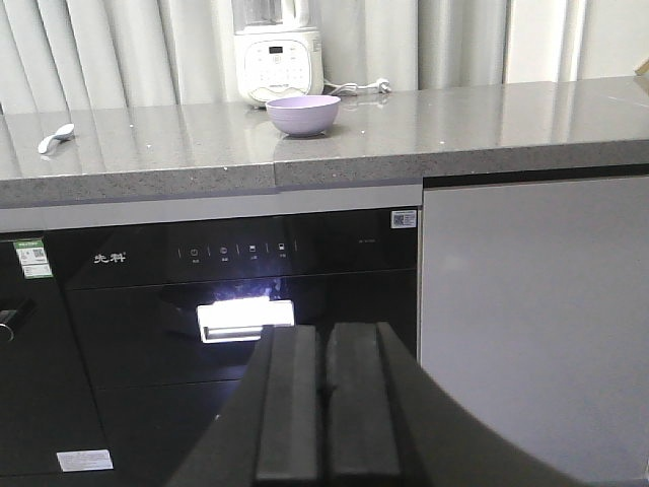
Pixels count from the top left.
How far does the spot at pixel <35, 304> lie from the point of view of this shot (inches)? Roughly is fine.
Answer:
33 inches.
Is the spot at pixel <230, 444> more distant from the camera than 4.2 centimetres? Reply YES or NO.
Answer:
YES.
